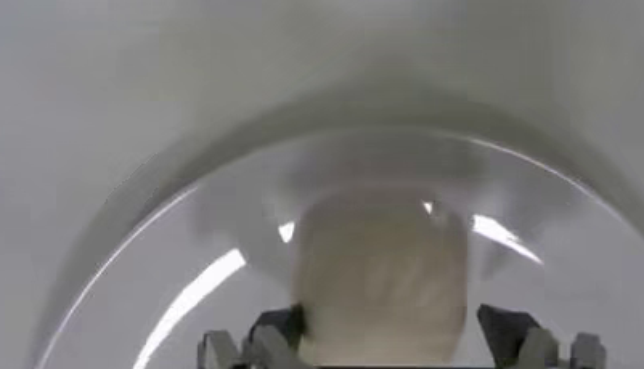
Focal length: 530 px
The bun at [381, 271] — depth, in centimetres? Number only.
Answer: 23.0
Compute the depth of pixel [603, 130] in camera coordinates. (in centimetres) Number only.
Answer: 25.4
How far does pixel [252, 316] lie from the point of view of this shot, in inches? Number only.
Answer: 9.6
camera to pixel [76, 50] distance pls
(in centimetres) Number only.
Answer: 24.9
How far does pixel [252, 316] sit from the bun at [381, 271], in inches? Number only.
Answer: 2.4
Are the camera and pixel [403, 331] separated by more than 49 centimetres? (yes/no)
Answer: No.
